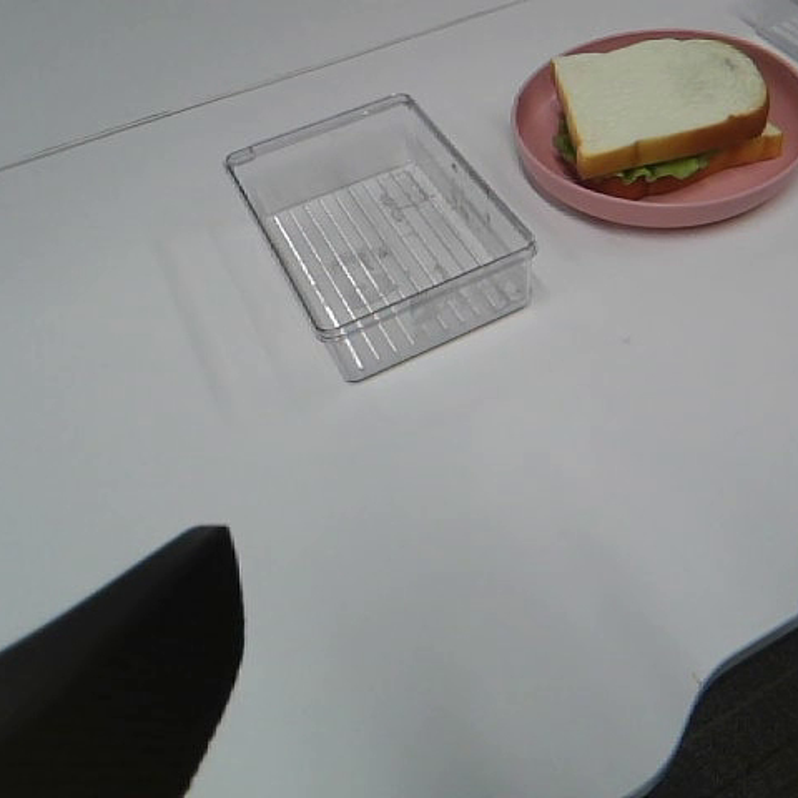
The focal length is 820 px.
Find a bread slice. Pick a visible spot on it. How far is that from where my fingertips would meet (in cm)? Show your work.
Where the fingertips would meet: pixel (520, 578), depth: about 12.1 cm
Bread slice: pixel (650, 100), depth: about 53.7 cm
Forward = object depth - fingertip depth = 53.7 - 12.1 = 41.6 cm
Right of the fingertips: about 8.5 cm
Down from the fingertips: about -20.3 cm
Total distance = sqrt(forward^2 + right^2 + down^2) = sqrt(41.6^2 + 8.5^2 + (-20.3)^2) = 47.1 cm
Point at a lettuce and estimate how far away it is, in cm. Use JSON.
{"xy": [680, 167], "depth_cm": 53.3}
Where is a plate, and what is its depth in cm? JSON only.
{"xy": [732, 192], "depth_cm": 54.5}
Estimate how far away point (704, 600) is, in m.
0.37
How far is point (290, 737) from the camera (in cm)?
34.4
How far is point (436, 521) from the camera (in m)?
0.41
